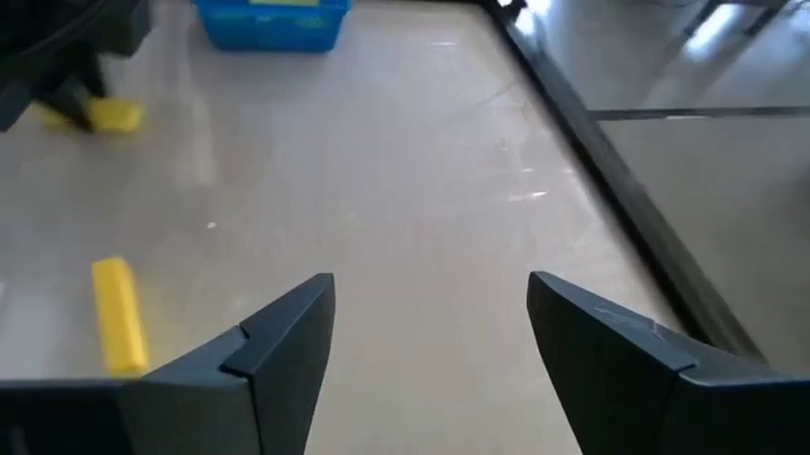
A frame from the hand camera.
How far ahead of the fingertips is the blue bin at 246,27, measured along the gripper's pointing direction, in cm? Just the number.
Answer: 35.2
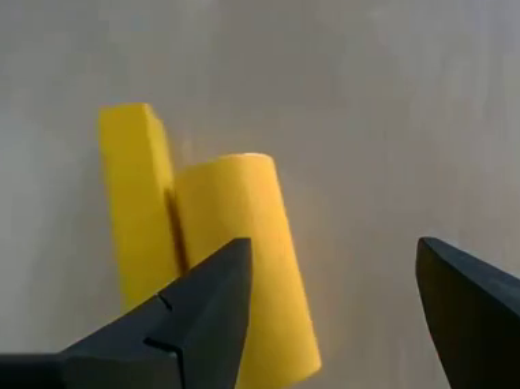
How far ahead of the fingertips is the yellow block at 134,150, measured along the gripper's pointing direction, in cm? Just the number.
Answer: 2.0
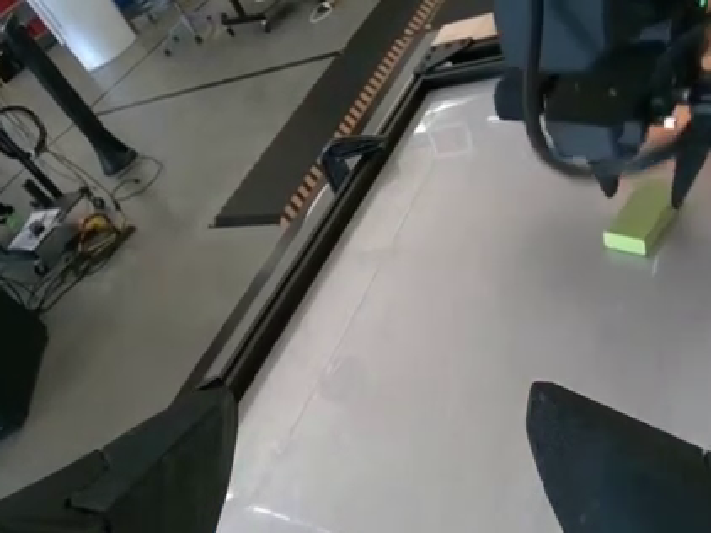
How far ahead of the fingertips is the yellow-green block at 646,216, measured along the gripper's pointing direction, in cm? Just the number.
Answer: 28.2
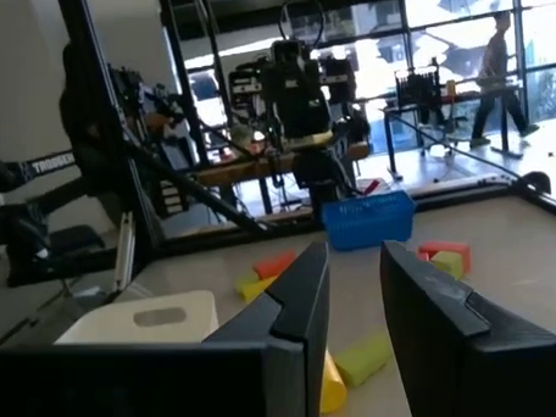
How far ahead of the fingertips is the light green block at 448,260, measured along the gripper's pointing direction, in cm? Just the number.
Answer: 32.7
